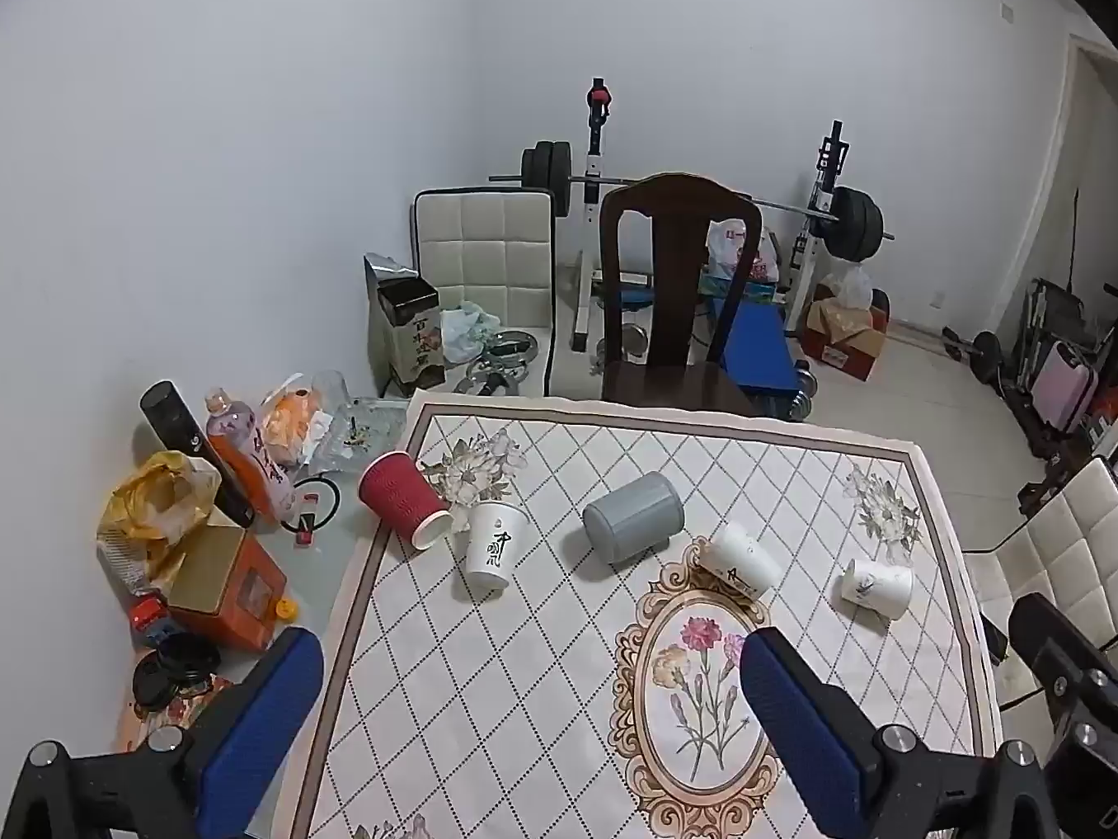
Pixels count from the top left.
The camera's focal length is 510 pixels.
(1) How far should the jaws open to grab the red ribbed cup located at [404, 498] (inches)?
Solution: 3.1 in, roughly.
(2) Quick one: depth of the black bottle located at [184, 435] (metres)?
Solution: 0.527 m from the camera.
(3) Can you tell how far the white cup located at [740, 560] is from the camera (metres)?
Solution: That's 0.561 m.
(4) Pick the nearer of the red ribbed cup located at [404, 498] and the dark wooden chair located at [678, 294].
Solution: The red ribbed cup, I think.
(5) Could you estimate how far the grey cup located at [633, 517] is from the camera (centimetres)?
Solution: Somewhere near 58.5 cm.
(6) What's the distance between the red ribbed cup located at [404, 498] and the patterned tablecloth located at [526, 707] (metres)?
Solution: They're about 0.292 m apart.
